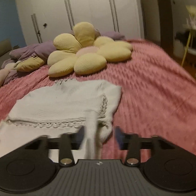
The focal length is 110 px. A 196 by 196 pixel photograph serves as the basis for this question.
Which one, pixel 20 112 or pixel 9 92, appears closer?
pixel 20 112

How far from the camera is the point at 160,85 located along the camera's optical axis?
304 millimetres

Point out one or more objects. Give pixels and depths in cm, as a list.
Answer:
- yellow flower cushion (89, 50): 63.2 cm

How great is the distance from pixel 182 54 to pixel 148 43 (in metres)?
1.37

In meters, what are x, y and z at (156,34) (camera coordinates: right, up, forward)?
(1.902, 2.114, 2.867)

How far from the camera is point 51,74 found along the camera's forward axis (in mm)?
513

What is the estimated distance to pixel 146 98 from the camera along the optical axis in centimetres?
28.8

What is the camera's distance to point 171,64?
0.41 meters

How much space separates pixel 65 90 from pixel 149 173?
1.251 ft

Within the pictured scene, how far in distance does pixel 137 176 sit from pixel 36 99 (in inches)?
17.35

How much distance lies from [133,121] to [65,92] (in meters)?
0.25

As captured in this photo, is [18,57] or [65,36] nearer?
[65,36]

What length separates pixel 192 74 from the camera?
3.989 ft

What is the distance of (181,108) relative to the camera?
0.23 m

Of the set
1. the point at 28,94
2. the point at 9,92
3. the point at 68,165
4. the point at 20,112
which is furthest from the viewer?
the point at 9,92

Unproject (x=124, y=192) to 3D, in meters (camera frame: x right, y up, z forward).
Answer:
(0.011, -0.039, 0.034)

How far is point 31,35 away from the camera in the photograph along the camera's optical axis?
1.85m

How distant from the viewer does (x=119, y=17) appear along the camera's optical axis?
1581mm
